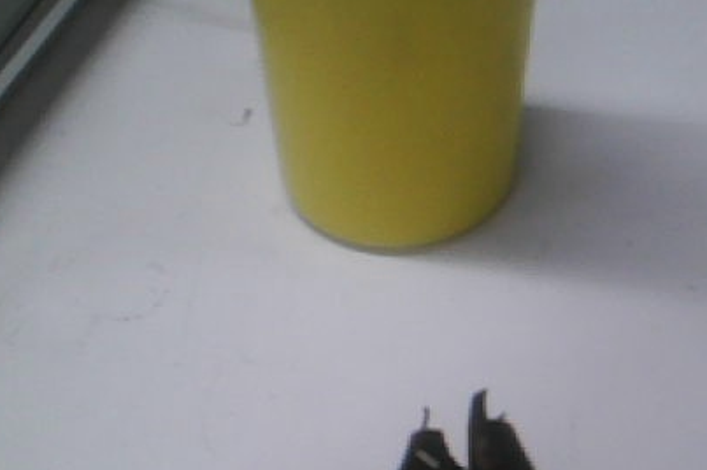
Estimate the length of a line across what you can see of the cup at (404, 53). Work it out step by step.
Physical span ≈ 5.9 cm
Opposite edges: (264, 53), (525, 53)
Span in the image = 525 - 264 = 261 px
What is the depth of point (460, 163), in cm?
20.4
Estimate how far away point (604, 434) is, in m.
0.18
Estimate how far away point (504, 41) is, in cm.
19.0
